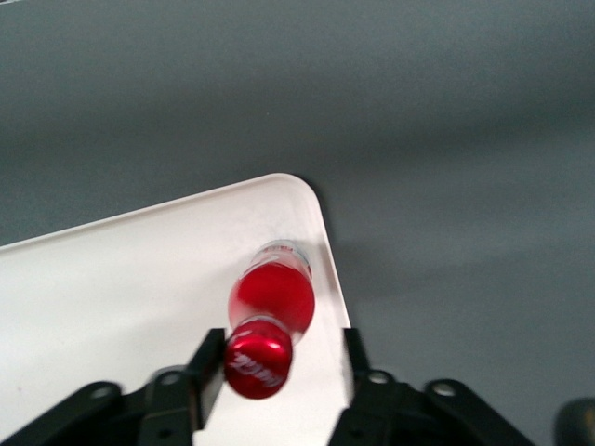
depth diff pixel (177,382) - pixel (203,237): -20.9 cm
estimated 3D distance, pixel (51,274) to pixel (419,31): 38.6 cm
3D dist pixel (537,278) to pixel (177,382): 33.5 cm
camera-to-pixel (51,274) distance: 31.4 cm
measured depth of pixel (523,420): 33.5 cm
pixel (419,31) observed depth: 30.7 cm
